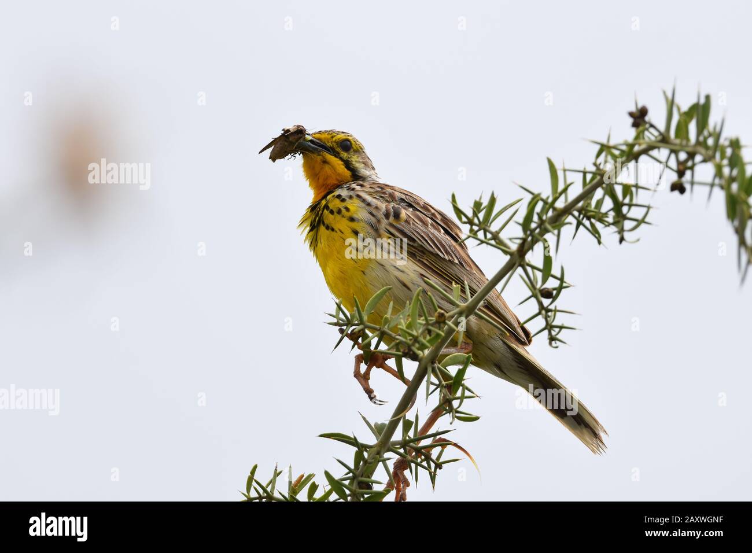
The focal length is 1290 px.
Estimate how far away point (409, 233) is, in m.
0.553
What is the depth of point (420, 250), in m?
0.552
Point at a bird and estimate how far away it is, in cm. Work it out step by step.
Location: (425, 257)
Edge pixels: (277, 137), (602, 447)
Size in pixels = √((602 - 277)² + (447 - 137)²) = 449 px
Real size ≈ 19.0 cm
Depth = focal length · real size / size in pixels = 1290 · 19.0 / 449 = 54.6 cm
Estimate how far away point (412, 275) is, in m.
0.533
